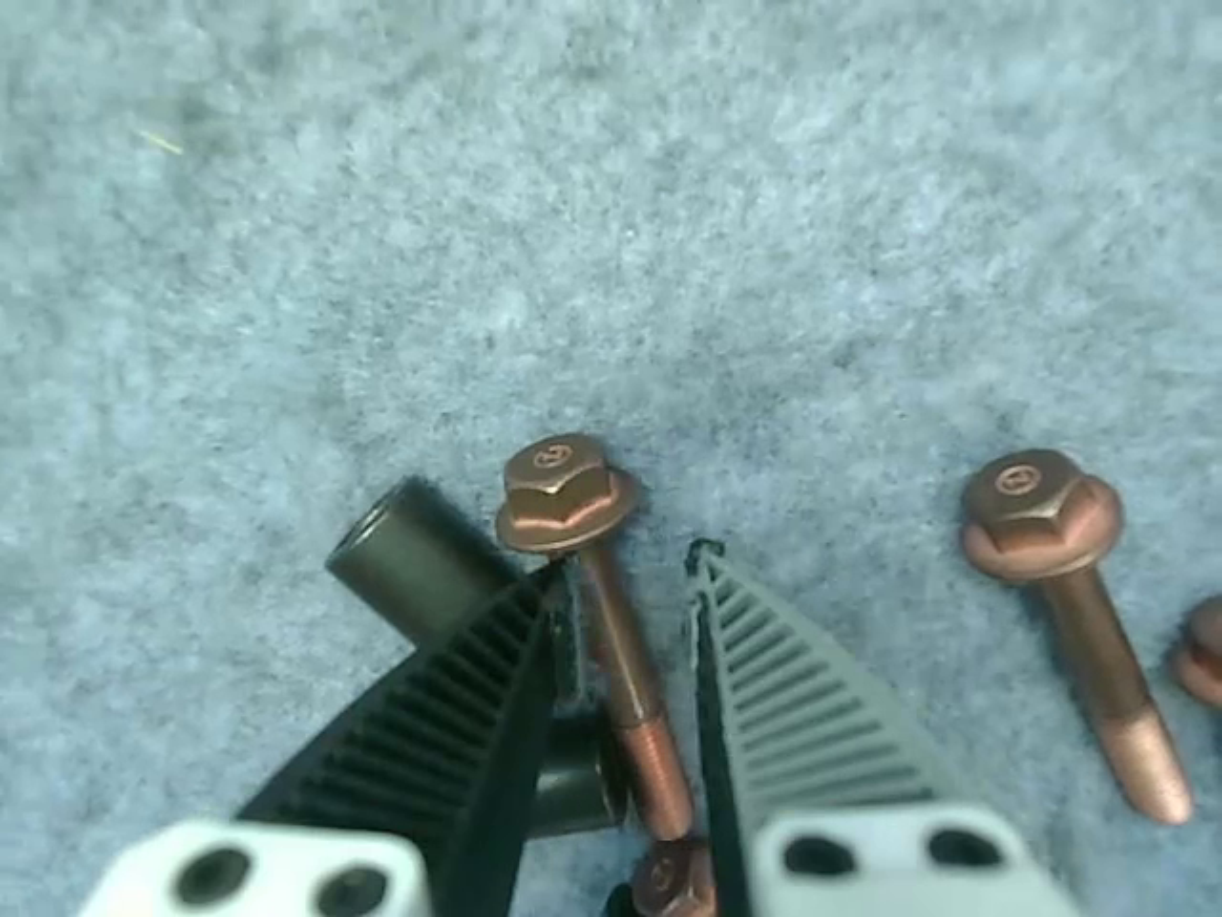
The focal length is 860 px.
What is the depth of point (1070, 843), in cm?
15.1
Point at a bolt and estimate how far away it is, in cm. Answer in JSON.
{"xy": [608, 633], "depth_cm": 12.5}
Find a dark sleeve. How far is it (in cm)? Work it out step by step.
Pixel: (411, 554)
Edge pixels: (378, 612), (468, 519)
Apparent span = √((468 - 378)² + (612 - 519)²) = 129 px
Actual span ≈ 1.8 cm
Distance = focal length · actual span / apparent span = 860 · 1.8 / 129 = 12.0 cm
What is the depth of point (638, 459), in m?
0.126
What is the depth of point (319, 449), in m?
0.128
